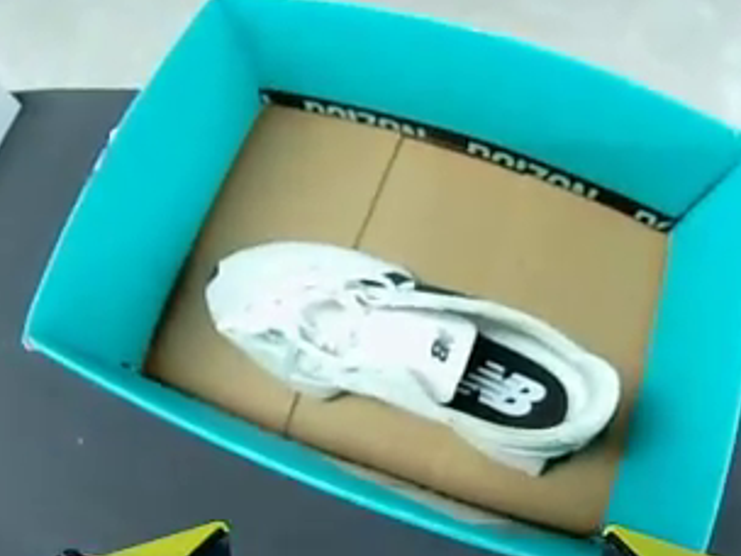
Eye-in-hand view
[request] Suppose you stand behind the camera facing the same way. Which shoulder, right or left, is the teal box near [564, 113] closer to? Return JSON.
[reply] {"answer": "right"}
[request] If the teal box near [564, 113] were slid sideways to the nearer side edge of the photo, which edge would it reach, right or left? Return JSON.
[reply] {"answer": "right"}
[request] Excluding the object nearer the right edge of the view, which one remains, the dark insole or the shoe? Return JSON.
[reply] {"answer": "the shoe"}
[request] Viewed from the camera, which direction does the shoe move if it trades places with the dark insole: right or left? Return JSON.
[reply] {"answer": "right"}
